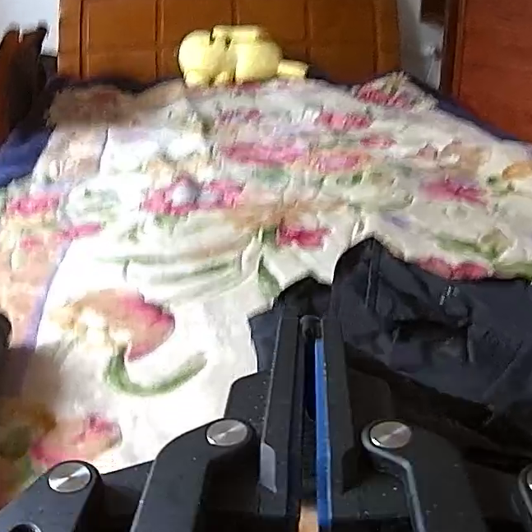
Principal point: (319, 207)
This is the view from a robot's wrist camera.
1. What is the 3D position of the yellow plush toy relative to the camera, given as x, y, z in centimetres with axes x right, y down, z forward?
(-28.4, -57.5, 176.4)
